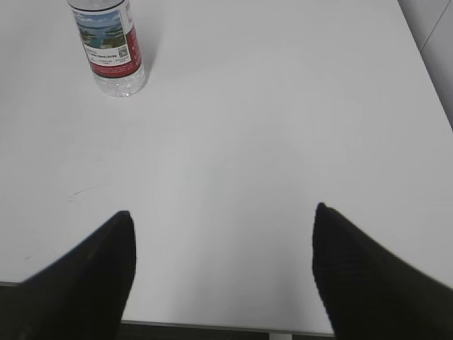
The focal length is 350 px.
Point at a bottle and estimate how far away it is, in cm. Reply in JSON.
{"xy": [104, 23], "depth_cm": 36.5}
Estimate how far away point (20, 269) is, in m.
0.32
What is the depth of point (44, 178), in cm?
38.0
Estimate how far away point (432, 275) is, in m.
0.33
